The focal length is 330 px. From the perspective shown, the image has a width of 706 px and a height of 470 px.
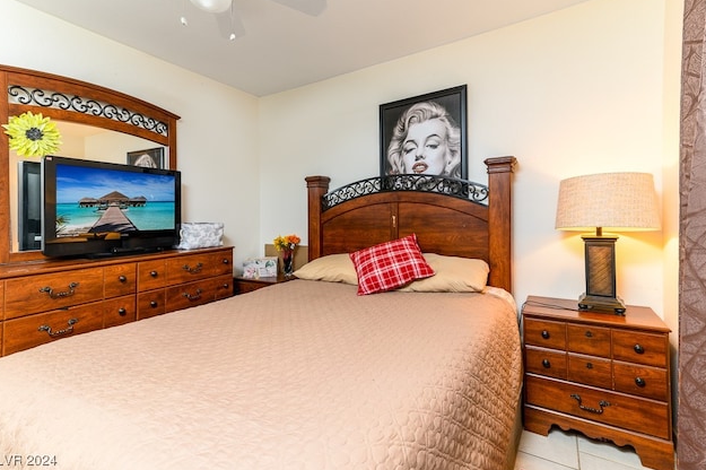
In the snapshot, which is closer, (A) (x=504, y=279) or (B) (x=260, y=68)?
(A) (x=504, y=279)

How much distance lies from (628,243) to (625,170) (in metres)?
0.44

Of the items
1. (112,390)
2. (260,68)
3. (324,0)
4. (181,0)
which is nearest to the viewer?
(112,390)

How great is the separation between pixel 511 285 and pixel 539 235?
1.26 ft

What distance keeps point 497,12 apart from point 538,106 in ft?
2.17

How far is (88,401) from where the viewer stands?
828 millimetres

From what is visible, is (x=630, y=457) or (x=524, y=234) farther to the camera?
(x=524, y=234)

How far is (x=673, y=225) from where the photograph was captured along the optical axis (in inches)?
66.6

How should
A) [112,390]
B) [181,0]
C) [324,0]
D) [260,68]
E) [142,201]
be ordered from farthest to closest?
[260,68] → [142,201] → [181,0] → [324,0] → [112,390]

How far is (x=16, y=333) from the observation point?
1593mm

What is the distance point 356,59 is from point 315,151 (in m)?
0.89

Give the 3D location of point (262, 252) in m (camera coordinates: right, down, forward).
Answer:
(-0.99, 0.19, 3.60)

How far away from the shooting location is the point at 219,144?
10.4 ft

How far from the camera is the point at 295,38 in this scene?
239 centimetres

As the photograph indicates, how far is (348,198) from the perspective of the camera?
2.91m

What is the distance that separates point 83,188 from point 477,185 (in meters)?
2.62

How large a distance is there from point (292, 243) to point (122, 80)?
1810 mm

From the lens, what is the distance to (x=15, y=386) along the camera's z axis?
903 mm

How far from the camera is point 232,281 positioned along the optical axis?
279cm

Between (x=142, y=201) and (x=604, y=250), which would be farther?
(x=142, y=201)

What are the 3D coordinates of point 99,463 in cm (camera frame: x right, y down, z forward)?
(-50, 45, 65)

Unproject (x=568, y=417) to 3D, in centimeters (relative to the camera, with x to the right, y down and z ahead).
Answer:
(116, 98, 177)

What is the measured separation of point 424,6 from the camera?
6.71 ft
